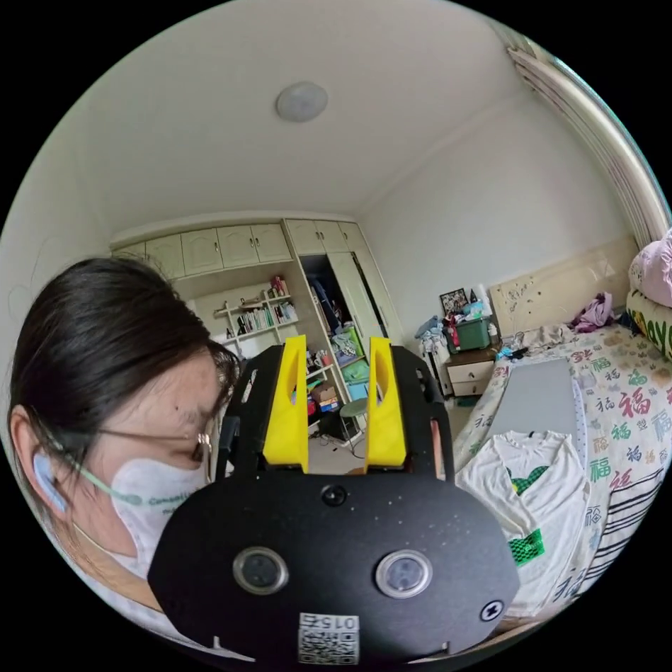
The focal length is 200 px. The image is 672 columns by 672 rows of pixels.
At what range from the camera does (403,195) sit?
2.274 meters

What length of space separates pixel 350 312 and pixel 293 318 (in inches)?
30.43

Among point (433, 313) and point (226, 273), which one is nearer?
point (226, 273)

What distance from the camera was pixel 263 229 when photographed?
2.216 metres

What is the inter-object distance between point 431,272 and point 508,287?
998mm

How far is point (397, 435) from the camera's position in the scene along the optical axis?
0.064 meters

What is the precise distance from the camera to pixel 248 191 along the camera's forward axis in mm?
1716

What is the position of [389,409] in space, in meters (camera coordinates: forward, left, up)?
(0.073, -0.021, -0.029)

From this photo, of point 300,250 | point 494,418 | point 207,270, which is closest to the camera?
point 494,418

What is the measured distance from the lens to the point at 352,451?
1857 mm

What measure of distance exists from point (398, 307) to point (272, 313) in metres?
1.809

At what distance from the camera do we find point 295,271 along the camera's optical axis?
94.19 inches

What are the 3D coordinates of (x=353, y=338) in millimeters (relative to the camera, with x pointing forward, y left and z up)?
(2522, -223, -34)

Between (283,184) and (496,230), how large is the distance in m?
2.368

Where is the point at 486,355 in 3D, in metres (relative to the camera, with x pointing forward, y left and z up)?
(1.592, -1.450, -0.181)

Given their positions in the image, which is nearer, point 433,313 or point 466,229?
point 466,229

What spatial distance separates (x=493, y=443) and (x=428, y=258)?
90.77 inches

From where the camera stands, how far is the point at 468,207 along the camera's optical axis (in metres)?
1.689

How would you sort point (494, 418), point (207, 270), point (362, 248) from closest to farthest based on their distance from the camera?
point (494, 418), point (207, 270), point (362, 248)

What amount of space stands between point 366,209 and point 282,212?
1.359 m

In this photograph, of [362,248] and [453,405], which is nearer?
[453,405]

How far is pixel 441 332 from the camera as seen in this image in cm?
203.8

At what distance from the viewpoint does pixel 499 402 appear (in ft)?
2.910
